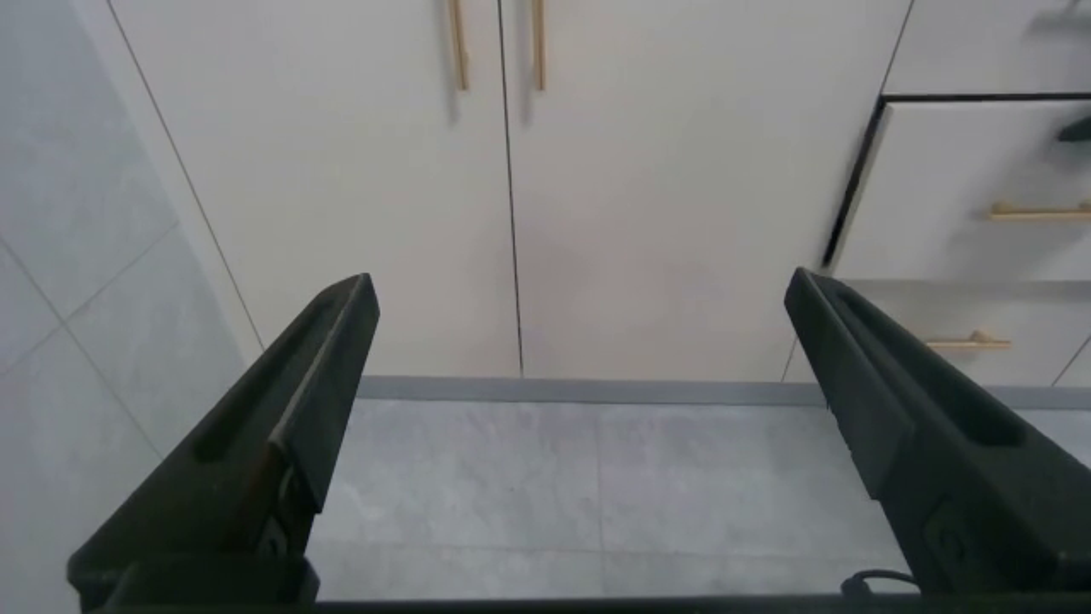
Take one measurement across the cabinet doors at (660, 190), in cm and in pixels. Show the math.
Physical span: about 39.8 cm
Edges: (513, 190), (841, 190)
Span in the image = 841 - 513 = 328 px
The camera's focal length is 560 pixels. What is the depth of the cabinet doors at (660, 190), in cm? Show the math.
Depth = focal length * physical span / span in the image = 560 * 39.8 / 328 = 68.0 cm
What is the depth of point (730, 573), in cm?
77.4
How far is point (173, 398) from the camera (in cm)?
73.1
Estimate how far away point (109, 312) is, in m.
0.627
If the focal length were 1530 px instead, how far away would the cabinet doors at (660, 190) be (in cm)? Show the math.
Depth = focal length * physical span / span in the image = 1530 * 39.8 / 328 = 185.7 cm
